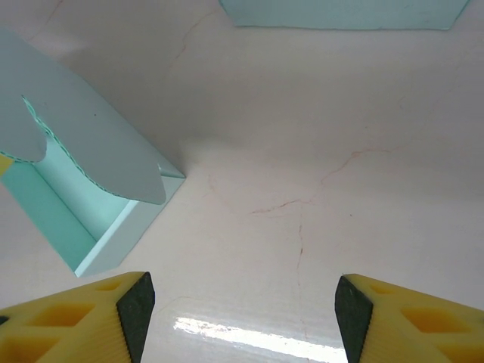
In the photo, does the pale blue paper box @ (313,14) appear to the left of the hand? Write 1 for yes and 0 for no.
0
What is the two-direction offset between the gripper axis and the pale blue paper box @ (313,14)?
Move the gripper 4.6 centimetres to the right and 8.3 centimetres up.
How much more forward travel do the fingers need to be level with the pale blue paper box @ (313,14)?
Close to 16.1 centimetres.
